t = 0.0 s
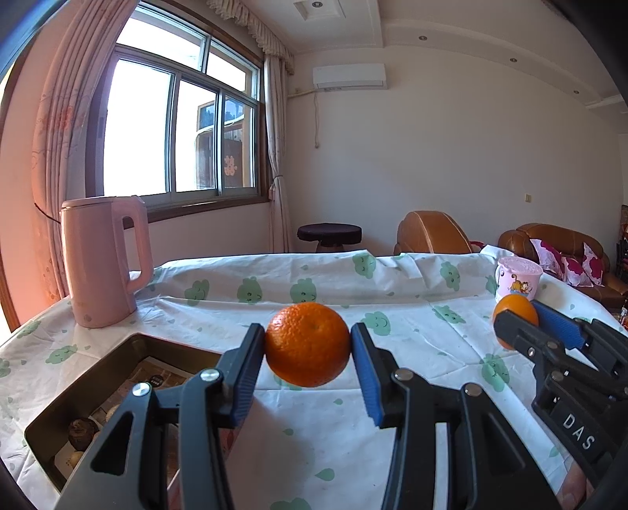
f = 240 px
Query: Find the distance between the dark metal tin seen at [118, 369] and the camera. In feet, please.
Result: 0.6 feet
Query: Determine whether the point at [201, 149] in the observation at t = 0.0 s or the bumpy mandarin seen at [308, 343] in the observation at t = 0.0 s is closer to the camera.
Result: the bumpy mandarin seen at [308, 343] in the observation at t = 0.0 s
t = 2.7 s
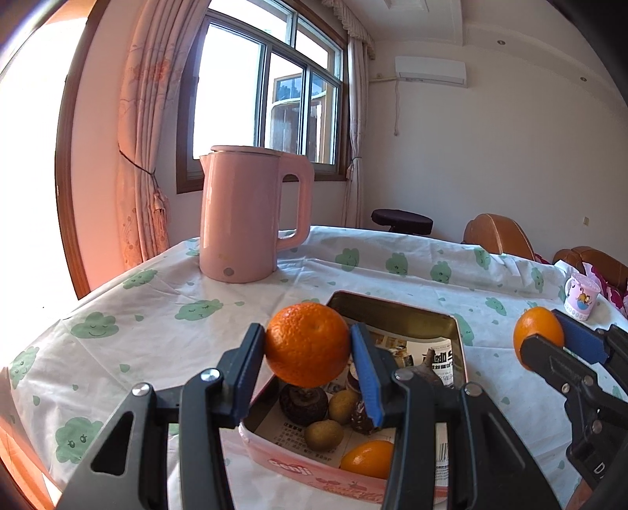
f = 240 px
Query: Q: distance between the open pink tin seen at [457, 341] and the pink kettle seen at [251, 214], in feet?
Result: 1.1 feet
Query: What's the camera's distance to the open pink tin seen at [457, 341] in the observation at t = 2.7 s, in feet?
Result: 0.7 feet
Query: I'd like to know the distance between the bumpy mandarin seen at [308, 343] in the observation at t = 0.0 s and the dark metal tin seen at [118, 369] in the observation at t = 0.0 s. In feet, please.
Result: 0.8 feet
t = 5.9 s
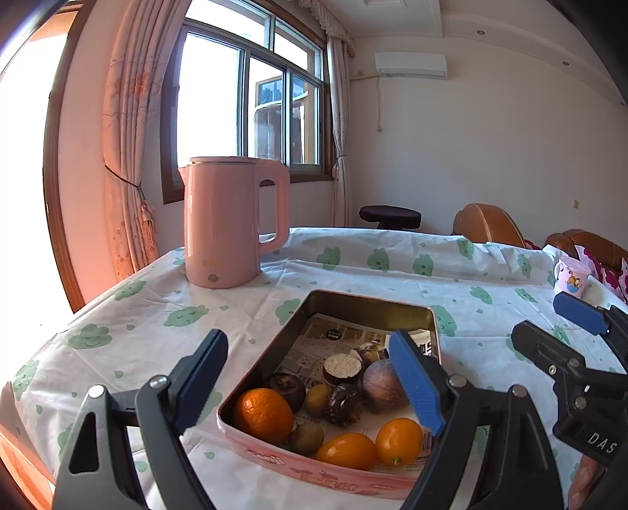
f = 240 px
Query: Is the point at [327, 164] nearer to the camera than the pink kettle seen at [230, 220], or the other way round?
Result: the pink kettle seen at [230, 220]
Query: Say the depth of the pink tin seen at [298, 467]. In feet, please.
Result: 0.4 feet
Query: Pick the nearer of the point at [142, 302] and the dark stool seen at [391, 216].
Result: the point at [142, 302]
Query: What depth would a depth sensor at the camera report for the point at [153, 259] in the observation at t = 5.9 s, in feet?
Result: 2.6 feet
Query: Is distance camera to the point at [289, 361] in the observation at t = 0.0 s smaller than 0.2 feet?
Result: no
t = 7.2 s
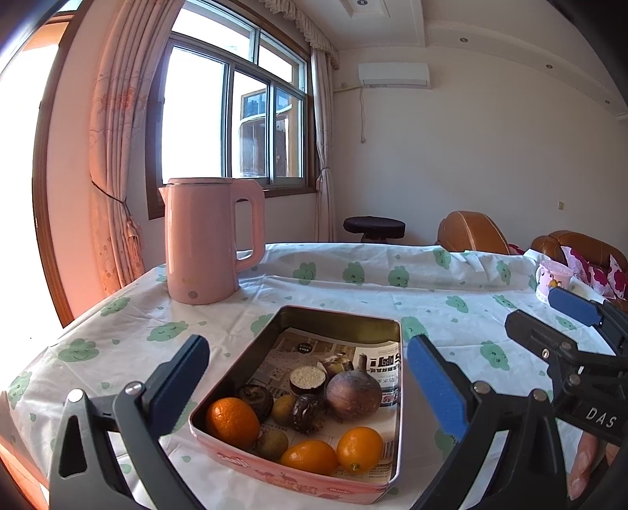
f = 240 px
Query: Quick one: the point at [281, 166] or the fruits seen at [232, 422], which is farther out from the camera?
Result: the point at [281, 166]
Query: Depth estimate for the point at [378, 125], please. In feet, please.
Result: 7.2 feet
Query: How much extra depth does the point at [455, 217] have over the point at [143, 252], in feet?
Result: 2.1 feet
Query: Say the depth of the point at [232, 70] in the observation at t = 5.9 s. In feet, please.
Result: 3.6 feet
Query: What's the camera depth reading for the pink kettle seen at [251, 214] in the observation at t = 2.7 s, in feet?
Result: 1.2 feet
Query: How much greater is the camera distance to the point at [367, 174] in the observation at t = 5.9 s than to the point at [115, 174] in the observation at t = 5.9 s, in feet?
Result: 6.0 feet
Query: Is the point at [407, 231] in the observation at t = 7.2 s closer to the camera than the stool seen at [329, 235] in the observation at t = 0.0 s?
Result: no
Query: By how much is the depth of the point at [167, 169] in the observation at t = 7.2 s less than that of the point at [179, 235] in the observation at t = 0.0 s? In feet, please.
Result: 1.0 feet
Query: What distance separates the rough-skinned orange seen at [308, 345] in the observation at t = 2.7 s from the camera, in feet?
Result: 0.3 feet
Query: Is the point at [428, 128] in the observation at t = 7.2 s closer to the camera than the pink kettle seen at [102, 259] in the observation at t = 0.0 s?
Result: no
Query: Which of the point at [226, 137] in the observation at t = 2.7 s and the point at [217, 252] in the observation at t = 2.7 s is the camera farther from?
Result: the point at [226, 137] in the observation at t = 2.7 s
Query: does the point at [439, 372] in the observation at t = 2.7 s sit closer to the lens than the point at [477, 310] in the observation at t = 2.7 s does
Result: yes
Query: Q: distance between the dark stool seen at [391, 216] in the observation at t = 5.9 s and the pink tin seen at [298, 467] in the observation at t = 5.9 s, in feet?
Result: 6.8 feet
